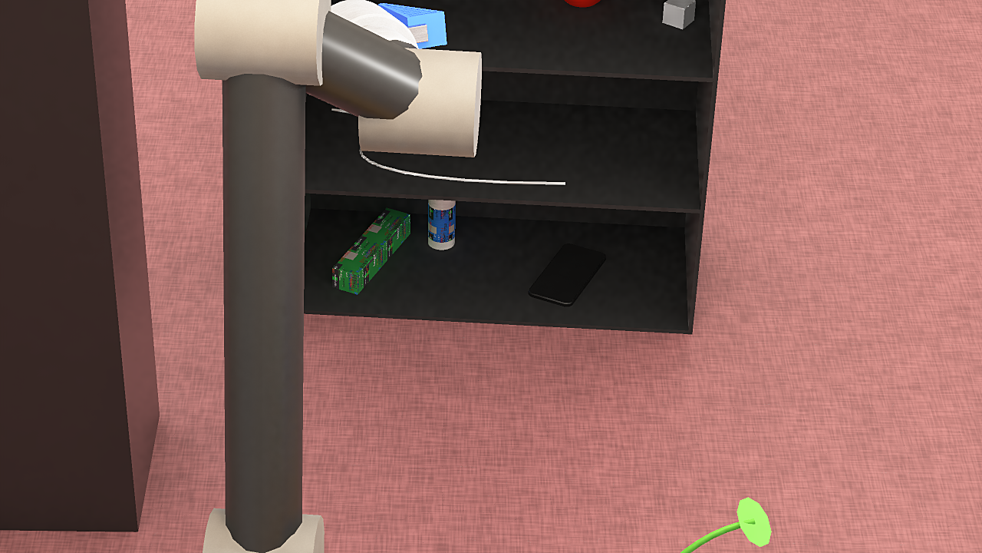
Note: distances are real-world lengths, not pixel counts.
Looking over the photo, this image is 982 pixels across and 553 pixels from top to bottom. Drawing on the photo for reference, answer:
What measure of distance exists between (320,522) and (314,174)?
1.782m

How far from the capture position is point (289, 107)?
144.6cm

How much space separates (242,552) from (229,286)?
0.675 feet

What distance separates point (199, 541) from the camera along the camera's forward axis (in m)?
3.012

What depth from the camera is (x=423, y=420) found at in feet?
10.629

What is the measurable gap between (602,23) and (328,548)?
90.8 centimetres

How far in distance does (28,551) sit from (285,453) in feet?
5.072

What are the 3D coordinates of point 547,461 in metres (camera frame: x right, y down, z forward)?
(0.083, 0.272, 3.171)

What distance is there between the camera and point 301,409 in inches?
60.92

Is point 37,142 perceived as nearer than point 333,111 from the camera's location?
Yes

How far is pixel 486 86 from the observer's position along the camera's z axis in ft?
11.565

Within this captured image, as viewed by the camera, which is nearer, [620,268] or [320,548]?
[320,548]

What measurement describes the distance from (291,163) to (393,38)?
0.166 meters

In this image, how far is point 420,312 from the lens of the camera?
3450 millimetres

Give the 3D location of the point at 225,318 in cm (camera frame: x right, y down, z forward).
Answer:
(-18.8, 3.0, 151.6)

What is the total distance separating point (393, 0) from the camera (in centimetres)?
332.6

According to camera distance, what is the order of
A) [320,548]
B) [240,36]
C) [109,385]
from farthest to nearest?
[109,385]
[320,548]
[240,36]

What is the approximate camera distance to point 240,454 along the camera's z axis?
1542 mm

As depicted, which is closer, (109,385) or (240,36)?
(240,36)

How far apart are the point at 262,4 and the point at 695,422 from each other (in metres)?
1.940

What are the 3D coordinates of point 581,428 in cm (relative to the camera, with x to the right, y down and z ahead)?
(13.6, 22.8, 323.5)

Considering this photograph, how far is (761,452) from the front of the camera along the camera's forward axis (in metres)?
3.199

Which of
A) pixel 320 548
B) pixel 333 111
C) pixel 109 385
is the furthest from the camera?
pixel 333 111
